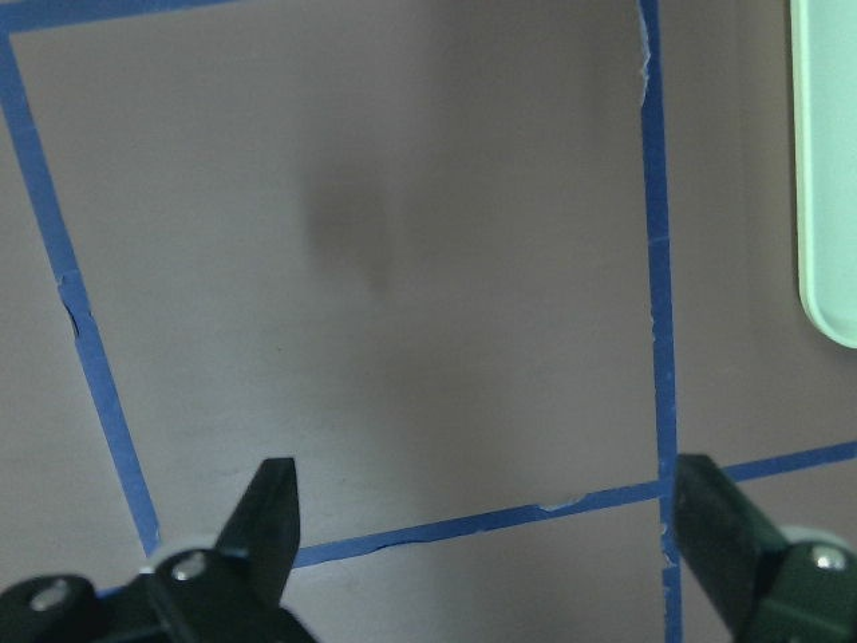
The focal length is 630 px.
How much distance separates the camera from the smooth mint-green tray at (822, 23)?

Approximately 0.250 m.

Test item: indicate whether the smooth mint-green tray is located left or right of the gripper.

Right.

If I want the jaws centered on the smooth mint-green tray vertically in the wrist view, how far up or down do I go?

Up by 0.136 m.

